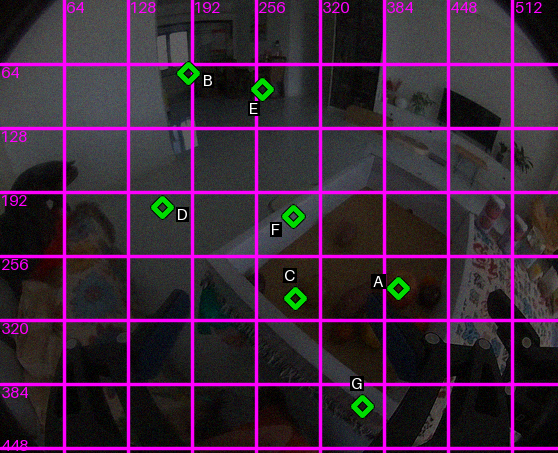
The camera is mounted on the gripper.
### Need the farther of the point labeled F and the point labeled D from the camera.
I think the point labeled D.

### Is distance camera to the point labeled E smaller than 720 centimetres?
yes

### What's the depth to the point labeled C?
That's 33 centimetres.

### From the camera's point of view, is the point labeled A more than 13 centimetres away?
yes

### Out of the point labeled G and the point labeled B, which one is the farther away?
The point labeled B.

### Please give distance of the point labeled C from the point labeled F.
They're about 13 centimetres apart.

